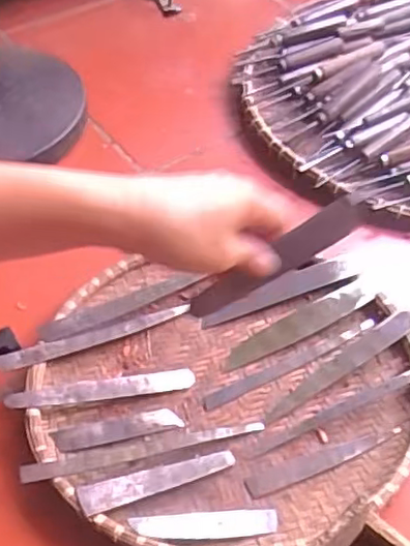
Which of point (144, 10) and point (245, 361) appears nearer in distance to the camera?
point (245, 361)

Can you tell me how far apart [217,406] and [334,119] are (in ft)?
1.359

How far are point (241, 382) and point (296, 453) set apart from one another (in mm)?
85

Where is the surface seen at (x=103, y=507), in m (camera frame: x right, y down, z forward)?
(-0.077, 0.178, 0.477)

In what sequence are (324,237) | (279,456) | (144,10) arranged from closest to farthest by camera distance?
1. (324,237)
2. (279,456)
3. (144,10)

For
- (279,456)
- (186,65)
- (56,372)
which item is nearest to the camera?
(279,456)

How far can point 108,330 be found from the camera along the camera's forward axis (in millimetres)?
608

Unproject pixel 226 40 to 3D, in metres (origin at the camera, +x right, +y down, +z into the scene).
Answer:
(0.033, -0.328, 0.972)

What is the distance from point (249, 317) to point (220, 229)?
26.4cm

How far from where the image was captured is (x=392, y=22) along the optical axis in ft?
3.123

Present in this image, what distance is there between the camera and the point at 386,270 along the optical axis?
0.646 meters

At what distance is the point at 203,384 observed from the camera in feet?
1.900

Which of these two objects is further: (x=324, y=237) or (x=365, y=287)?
(x=365, y=287)

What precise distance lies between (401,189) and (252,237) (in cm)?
36.8

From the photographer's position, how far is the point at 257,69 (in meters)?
0.882

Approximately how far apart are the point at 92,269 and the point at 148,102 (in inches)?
13.40

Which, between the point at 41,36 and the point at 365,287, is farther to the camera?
the point at 41,36

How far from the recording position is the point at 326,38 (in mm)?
906

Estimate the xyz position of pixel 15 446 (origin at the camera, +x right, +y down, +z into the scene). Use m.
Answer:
(-0.158, 0.146, 0.538)

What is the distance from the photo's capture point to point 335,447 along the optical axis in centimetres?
52.7

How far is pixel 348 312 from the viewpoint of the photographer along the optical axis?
613 millimetres

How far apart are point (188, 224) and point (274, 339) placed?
273 mm

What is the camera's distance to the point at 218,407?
22.07 inches
